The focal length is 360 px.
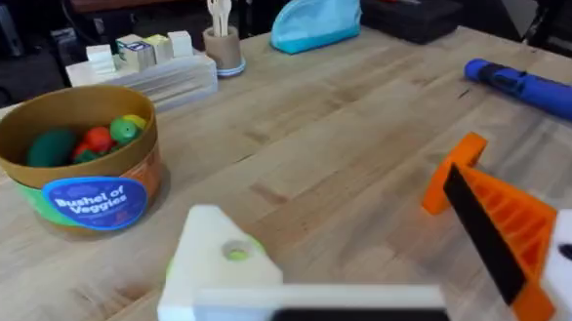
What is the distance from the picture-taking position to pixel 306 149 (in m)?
0.468

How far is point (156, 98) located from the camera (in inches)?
20.62

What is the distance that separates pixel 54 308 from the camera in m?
0.287

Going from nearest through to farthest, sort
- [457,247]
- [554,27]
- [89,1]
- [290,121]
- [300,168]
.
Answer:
[457,247]
[300,168]
[290,121]
[89,1]
[554,27]

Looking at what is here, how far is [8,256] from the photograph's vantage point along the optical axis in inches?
12.65

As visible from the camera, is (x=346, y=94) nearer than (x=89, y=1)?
Yes

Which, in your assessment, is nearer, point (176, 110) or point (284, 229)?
point (284, 229)

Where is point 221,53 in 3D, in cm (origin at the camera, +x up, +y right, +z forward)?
(17.8, -10.8, 58.9)

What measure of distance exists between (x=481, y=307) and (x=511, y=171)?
8.69 inches

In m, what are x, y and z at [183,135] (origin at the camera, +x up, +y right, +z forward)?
(0.034, -0.140, 0.480)

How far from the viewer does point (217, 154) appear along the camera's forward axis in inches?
17.78

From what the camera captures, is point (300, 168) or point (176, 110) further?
point (176, 110)

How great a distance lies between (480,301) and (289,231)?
181mm

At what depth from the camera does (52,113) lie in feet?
1.194

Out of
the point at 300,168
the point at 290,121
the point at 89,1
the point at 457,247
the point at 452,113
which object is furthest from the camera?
the point at 89,1

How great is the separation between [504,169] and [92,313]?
0.482m

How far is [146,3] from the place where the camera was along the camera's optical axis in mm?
1347

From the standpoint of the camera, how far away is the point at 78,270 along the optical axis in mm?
314

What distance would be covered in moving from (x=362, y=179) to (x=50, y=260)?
0.333 m

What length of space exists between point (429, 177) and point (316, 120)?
0.175 m

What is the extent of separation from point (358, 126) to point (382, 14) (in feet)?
1.358

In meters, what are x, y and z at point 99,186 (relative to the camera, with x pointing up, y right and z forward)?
(-0.022, -0.157, 0.295)

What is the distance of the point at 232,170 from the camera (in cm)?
43.0
